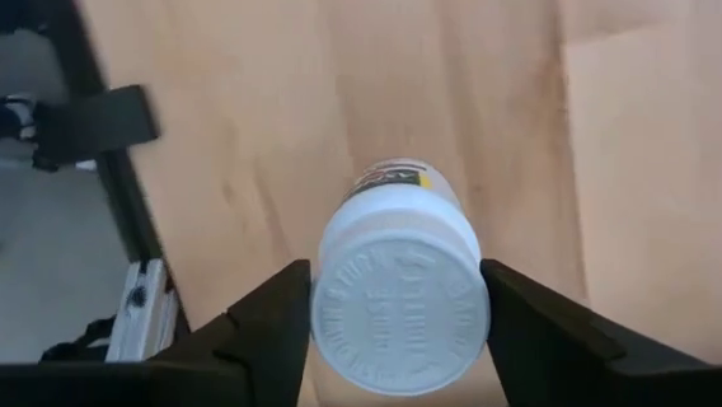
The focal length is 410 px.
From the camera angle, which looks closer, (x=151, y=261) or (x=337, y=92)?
(x=337, y=92)

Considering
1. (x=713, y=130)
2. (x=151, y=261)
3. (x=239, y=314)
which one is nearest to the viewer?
(x=239, y=314)

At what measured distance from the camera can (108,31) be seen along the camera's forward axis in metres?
0.180

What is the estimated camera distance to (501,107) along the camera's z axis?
16.8 centimetres

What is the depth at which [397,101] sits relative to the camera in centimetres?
17.3

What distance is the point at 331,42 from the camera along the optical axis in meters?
0.170

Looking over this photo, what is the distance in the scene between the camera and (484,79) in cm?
16.6

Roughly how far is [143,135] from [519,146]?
0.165m

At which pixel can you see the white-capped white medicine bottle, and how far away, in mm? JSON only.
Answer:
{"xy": [398, 298], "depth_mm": 91}

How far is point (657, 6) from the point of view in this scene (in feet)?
0.502

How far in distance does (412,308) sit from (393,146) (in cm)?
9.9

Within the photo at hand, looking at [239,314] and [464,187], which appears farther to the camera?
[464,187]

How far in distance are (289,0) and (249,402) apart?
0.512 feet

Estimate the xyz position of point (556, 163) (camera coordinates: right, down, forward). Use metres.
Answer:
(0.081, -0.017, 0.171)

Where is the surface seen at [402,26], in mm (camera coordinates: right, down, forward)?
(17, -71, 165)

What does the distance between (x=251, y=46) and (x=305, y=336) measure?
13.1 cm

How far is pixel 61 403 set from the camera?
1.37 inches

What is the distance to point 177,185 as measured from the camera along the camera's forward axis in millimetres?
194
